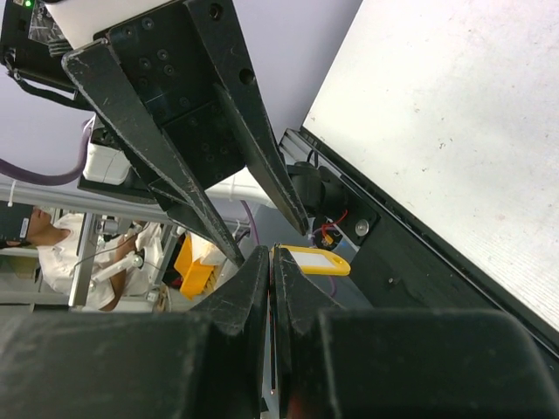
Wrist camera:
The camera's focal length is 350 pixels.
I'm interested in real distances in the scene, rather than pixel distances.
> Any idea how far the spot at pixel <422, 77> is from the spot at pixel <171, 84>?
approx 50.6 cm
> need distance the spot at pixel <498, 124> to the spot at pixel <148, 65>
It comes to 45.4 cm.
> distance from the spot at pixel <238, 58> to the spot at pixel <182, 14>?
It's about 3.3 cm.
